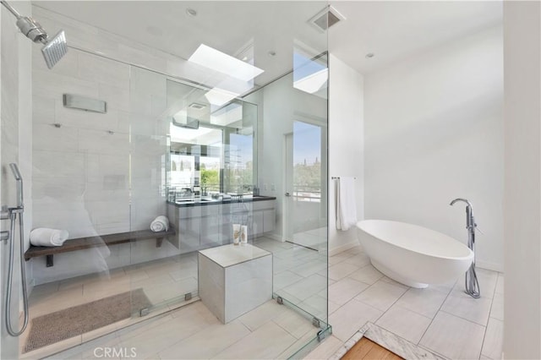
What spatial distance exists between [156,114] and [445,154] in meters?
3.94

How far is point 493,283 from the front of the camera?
8.11 feet

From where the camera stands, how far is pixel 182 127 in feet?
9.20

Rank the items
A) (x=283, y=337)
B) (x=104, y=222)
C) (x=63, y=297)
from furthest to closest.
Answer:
(x=104, y=222) > (x=63, y=297) > (x=283, y=337)

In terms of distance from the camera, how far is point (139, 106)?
265 centimetres

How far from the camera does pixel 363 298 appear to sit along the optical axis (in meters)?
2.20

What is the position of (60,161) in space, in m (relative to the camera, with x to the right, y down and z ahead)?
(-2.31, -0.20, 2.38)

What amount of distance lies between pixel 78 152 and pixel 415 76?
470 centimetres

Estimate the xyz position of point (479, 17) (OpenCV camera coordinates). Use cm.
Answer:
(249, -193, 258)

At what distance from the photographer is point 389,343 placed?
1.62 meters

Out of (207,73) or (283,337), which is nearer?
(283,337)

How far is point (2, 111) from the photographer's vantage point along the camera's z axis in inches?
43.9

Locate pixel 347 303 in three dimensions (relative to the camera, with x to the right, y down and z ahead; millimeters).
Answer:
(748, 1210, 2121)

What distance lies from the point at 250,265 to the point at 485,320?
2.07 m

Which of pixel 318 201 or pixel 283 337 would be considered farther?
pixel 318 201

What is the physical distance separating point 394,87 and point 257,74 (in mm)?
2338

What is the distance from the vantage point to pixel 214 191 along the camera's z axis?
9.71ft

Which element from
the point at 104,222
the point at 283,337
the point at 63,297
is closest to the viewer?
the point at 283,337

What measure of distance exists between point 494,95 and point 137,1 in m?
4.25

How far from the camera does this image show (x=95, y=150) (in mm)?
2584

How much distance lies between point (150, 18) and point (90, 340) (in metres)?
3.08

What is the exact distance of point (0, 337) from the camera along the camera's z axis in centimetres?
106

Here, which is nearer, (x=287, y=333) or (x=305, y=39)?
(x=287, y=333)
